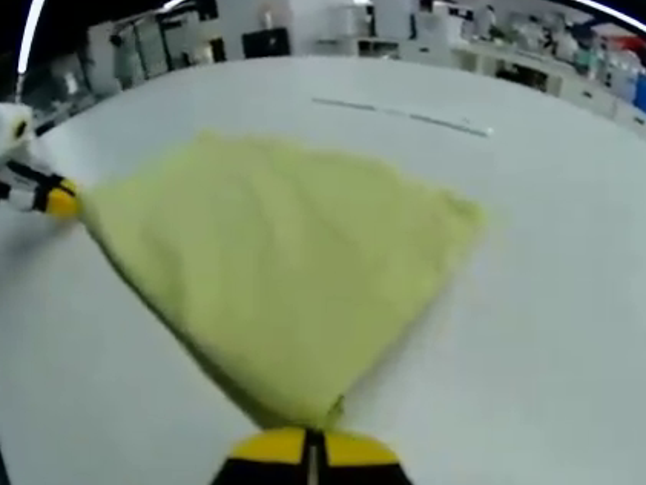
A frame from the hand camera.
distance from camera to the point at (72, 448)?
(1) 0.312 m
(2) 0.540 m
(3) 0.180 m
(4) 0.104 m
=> 4
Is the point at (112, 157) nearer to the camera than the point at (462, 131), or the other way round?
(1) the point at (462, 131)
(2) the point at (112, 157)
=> 1
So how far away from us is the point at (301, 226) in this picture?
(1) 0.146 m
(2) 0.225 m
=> 2
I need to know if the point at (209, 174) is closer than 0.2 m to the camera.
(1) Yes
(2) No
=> 2
